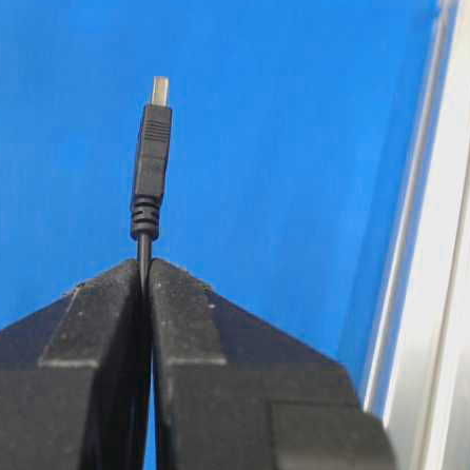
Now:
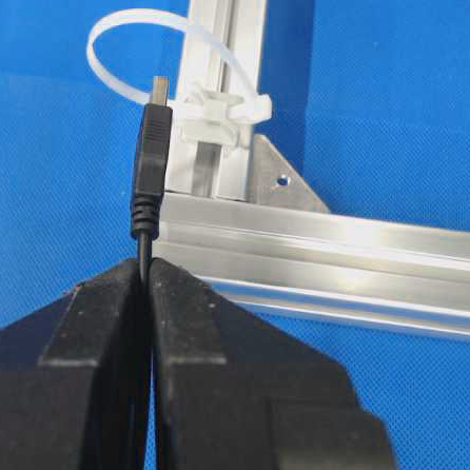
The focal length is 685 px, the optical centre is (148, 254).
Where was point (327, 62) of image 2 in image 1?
out of view
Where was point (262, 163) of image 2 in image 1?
out of view
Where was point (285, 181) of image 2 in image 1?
out of view
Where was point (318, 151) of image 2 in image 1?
out of view
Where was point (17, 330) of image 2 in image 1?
on the gripper
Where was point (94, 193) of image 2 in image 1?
out of view
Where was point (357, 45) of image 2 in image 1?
out of view
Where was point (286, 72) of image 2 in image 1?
out of view
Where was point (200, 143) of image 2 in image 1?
out of view
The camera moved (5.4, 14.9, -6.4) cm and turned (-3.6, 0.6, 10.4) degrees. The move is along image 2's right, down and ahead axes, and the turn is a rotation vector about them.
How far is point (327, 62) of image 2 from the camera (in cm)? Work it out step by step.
Match in image 1: out of view, so can't triangulate
Estimated depth ≈ 28.9 cm
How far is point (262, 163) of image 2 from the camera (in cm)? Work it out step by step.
Match in image 1: out of view, so can't triangulate
Estimated depth ≈ 24.4 cm
